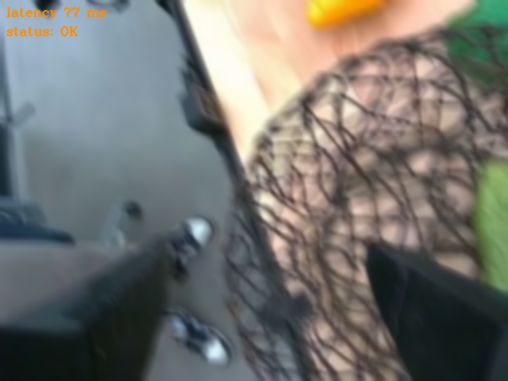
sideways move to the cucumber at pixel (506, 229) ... Right 19.0 centimetres
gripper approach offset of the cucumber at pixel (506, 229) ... 13.5 centimetres
